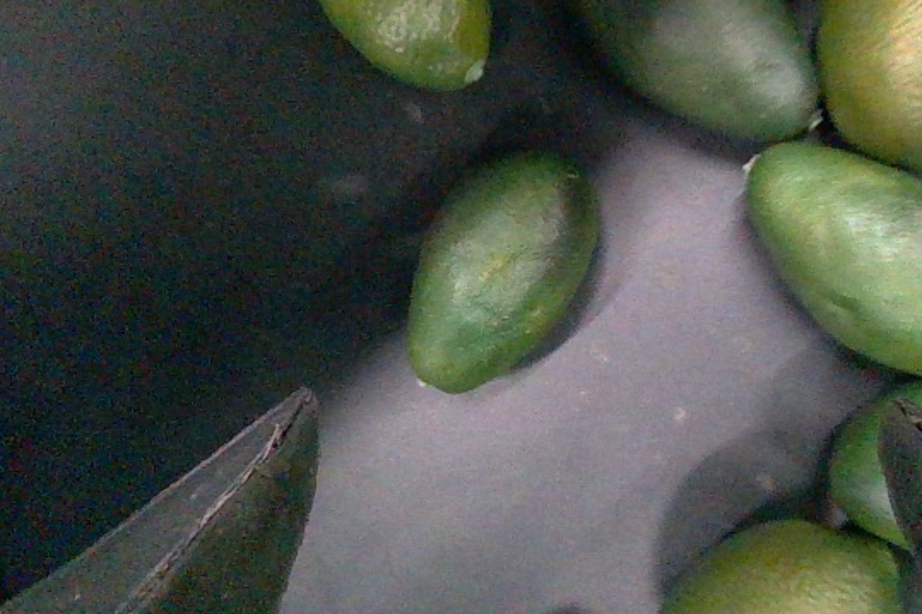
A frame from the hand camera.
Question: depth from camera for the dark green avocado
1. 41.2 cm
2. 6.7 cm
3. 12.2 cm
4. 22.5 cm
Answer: 4. 22.5 cm

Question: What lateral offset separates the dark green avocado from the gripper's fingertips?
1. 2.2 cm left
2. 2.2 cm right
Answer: 1. 2.2 cm left

